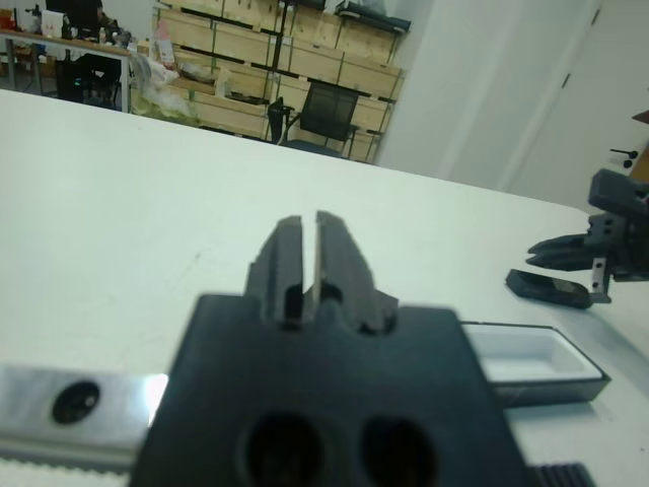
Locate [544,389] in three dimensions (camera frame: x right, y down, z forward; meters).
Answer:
(0.137, 0.083, 0.170)

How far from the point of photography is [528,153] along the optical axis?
2.676m

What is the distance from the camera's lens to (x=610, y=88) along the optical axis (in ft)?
6.697

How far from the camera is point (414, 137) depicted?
105.64 inches

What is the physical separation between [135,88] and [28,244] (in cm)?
262.0

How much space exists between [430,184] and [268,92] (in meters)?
2.298

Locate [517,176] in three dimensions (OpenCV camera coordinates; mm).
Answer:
(1951, -635, 2755)

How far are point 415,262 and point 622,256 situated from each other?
179 millimetres

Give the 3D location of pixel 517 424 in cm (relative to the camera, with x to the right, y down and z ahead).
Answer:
(11.6, 9.9, 16.2)

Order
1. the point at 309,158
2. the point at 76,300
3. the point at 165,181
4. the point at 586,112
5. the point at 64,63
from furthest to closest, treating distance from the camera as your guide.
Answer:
the point at 64,63 > the point at 586,112 > the point at 309,158 > the point at 165,181 > the point at 76,300

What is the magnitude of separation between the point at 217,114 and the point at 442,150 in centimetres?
199.4

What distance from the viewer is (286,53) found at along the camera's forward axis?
96.94 inches

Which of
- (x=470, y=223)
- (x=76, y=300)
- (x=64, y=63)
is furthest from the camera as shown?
(x=64, y=63)

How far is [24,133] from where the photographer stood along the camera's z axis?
14.92 inches

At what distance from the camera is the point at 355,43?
2.624 metres

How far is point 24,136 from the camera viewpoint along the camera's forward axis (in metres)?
0.371

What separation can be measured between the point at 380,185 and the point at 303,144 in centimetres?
195.2

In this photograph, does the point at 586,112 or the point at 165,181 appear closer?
the point at 165,181

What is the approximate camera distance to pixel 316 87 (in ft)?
7.603

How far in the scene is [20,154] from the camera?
321 mm

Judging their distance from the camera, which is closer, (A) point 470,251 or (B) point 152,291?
(B) point 152,291

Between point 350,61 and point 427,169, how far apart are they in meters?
1.172

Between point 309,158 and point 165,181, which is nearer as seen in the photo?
point 165,181
